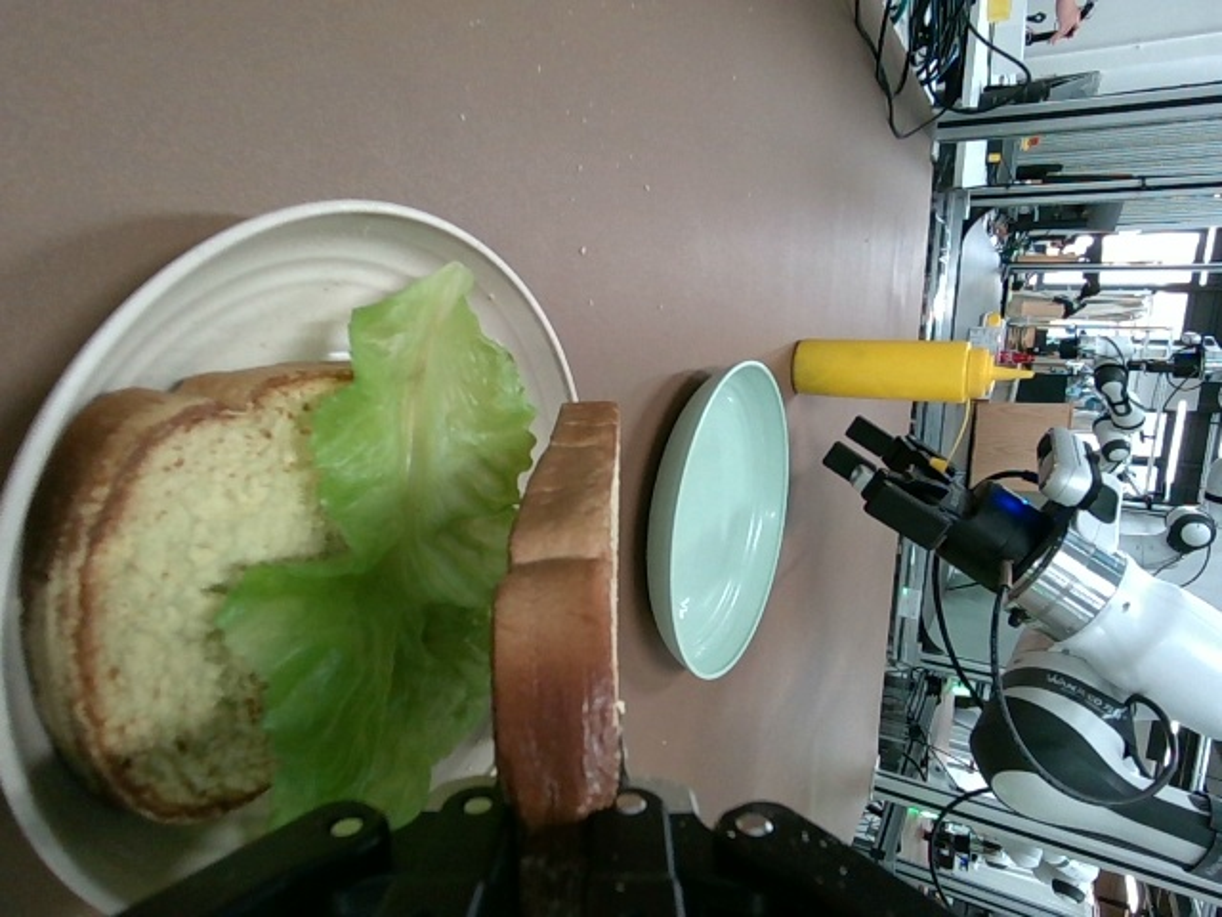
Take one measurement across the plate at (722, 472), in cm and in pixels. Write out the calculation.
Real span ~ 19.2 cm
Edge pixels: (694, 674), (738, 366)
Apparent span = sqrt((738 - 694)**2 + (674 - 366)**2) = 311 px
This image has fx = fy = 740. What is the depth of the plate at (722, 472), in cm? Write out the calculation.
Distance from the camera = focal length * real span / apparent span = 740 * 19.2 / 311 = 45.7 cm
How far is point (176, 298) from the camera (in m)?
0.159
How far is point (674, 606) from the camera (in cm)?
40.4
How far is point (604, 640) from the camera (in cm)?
11.3
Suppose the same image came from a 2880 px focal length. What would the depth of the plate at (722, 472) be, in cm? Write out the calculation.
Distance from the camera = focal length * real span / apparent span = 2880 * 19.2 / 311 = 177.8 cm
